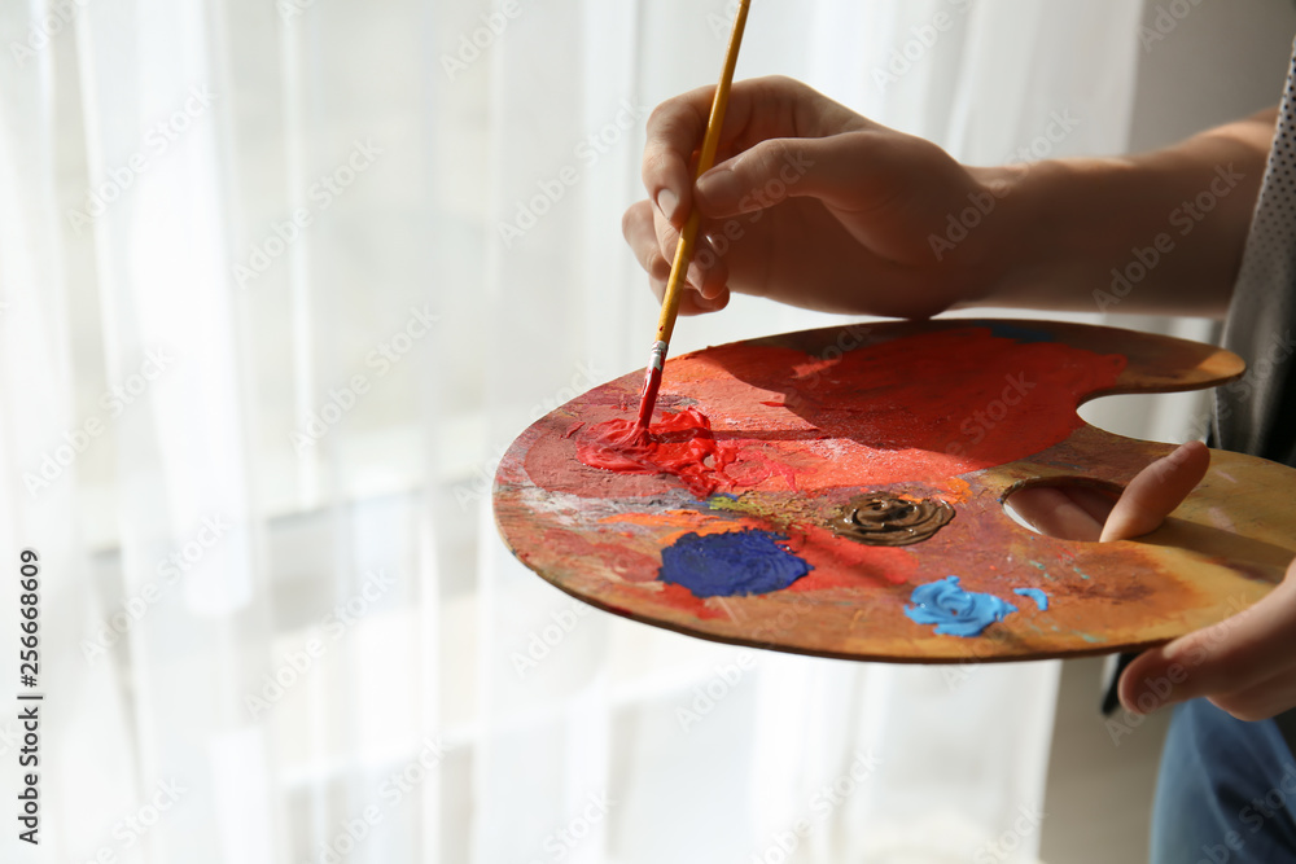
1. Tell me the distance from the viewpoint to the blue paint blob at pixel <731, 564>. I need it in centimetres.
Roughly 53.0 centimetres.
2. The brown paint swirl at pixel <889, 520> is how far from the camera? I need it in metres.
Roughly 0.555 metres.
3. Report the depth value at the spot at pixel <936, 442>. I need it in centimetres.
Roughly 61.1 centimetres.
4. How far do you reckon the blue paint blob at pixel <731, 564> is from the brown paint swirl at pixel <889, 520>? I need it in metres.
Roughly 0.064 metres.
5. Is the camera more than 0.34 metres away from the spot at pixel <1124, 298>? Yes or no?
Yes.
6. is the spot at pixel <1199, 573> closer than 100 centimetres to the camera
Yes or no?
Yes.
